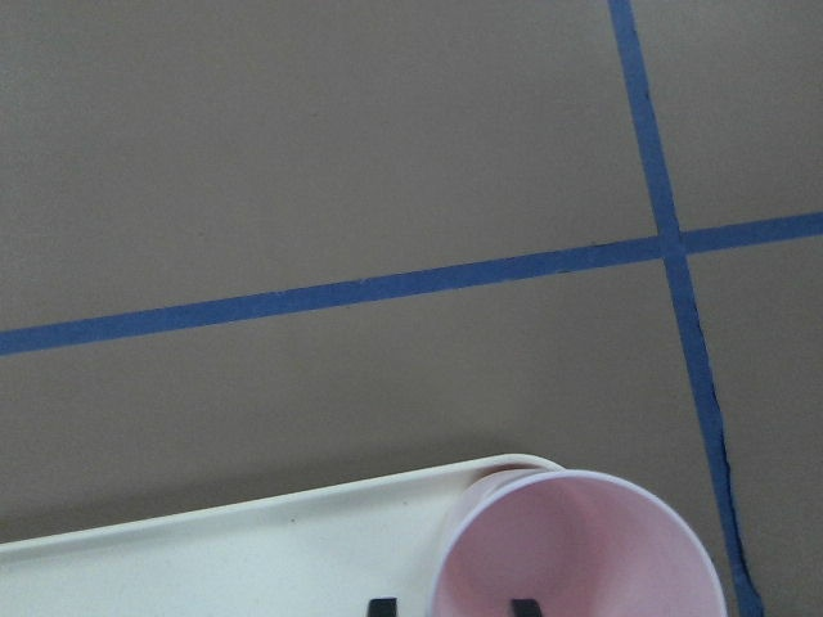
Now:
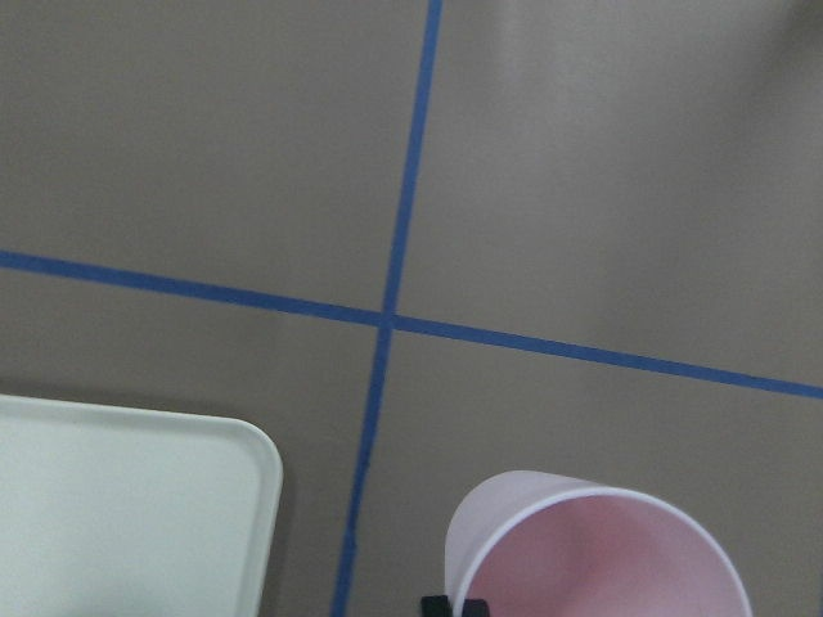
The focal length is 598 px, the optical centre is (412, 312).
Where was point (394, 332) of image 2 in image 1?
[689, 258]
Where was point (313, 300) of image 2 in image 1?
[555, 249]
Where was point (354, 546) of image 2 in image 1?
[743, 596]
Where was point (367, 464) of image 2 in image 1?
[719, 467]
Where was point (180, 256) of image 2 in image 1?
[357, 248]
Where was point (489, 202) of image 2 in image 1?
[762, 19]
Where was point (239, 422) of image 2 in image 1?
[516, 456]
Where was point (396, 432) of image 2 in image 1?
[747, 406]
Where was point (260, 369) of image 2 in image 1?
[516, 371]
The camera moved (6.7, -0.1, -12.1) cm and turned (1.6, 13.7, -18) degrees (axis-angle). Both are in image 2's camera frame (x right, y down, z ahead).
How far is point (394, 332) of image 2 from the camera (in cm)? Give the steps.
Same point in image 1: (689, 258)
Lens distortion: small
Corrected for the turn = (689, 258) rotated by (-1.6, -13.7, 18) degrees = (532, 338)
Disparity in x = 532 − 394 = 138 px
Pixels from centre = 532 − 412 = 120 px
Depth = (focal length × move right − pixels from centre × move ahead) ÷ disparity = (598 × 6.7 − 120 × (-12.1)) ÷ 138 = (4006.6 − (-1452)) ÷ 138 = 5458.6 ÷ 138 = 39.6 cm
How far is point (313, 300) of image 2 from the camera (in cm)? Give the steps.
Same point in image 1: (555, 249)
Lens distortion: small
Corrected for the turn = (555, 249) rotated by (-1.6, -13.7, 18) degrees = (421, 291)
Disparity in x = 421 − 313 = 108 px
Pixels from centre = 421 − 412 = 9 px
Depth = (focal length × move right − pixels from centre × move ahead) ÷ disparity = (598 × 6.7 − 9 × (-12.1)) ÷ 108 = (4006.6 − (-108.9)) ÷ 108 = 4115.5 ÷ 108 = 38.1 cm
